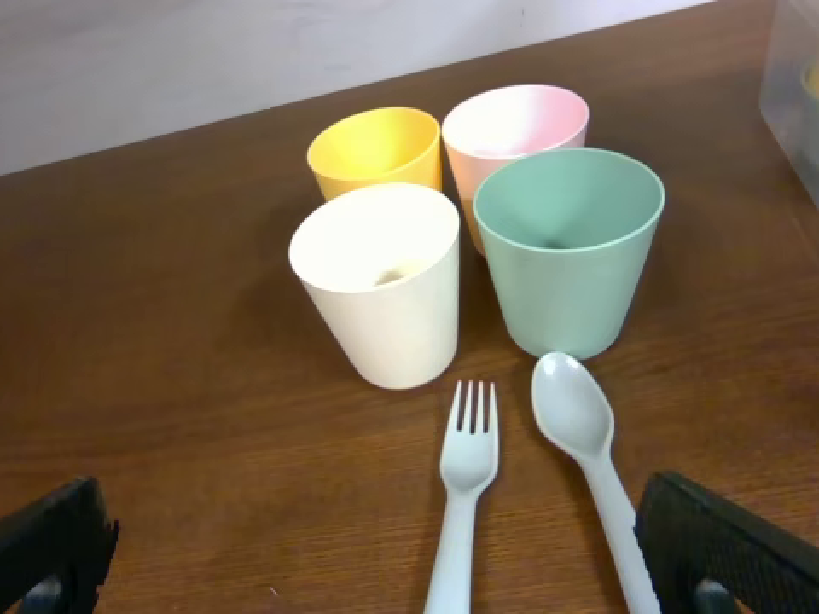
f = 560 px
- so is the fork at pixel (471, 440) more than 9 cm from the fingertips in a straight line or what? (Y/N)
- Y
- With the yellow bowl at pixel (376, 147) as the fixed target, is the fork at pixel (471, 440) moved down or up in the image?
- Up
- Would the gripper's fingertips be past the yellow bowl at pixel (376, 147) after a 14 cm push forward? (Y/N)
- N
